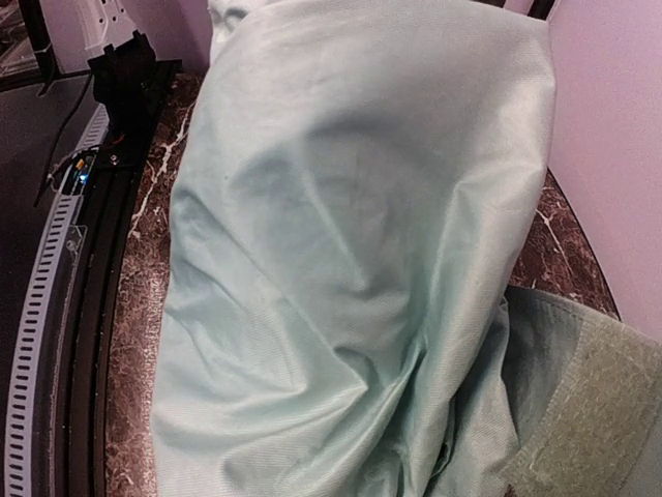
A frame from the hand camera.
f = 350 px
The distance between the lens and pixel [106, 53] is 33.4 centimetres.
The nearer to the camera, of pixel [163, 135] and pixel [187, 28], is pixel [163, 135].
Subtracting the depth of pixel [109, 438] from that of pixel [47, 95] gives 24.3 centimetres.
